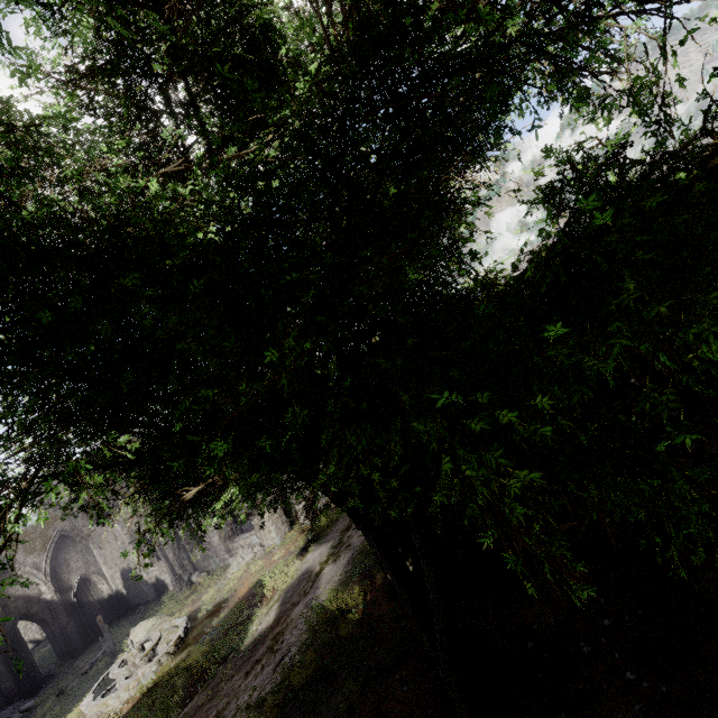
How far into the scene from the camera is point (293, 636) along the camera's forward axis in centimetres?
1160

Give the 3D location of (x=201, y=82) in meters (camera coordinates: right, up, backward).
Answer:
(-1.91, 3.36, -4.36)

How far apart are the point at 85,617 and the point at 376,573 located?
29210 mm

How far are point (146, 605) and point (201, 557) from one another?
24.5ft

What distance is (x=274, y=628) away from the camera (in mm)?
12625

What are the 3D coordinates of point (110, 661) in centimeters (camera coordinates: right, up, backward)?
(-1330, -1619, -1922)

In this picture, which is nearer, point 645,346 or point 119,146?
point 645,346

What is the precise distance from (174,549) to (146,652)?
11.2 metres

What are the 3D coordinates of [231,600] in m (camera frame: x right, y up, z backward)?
(-5.97, -11.34, -16.84)

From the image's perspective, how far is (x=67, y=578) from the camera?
1093 inches

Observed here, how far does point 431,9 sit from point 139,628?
25.6 m

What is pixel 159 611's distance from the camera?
2045 cm

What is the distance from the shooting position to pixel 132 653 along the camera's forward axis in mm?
15188

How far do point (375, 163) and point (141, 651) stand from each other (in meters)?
21.2

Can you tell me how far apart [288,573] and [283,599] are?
167 cm

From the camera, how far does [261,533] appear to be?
20922mm

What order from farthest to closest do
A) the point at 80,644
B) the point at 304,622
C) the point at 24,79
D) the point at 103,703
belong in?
the point at 80,644 > the point at 103,703 > the point at 304,622 > the point at 24,79

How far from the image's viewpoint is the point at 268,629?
12.7 m

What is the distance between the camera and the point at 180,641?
1536 centimetres

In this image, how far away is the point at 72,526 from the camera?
29359mm

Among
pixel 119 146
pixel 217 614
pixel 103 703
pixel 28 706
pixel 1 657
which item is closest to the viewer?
pixel 119 146

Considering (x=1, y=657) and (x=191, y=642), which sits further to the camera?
(x=1, y=657)
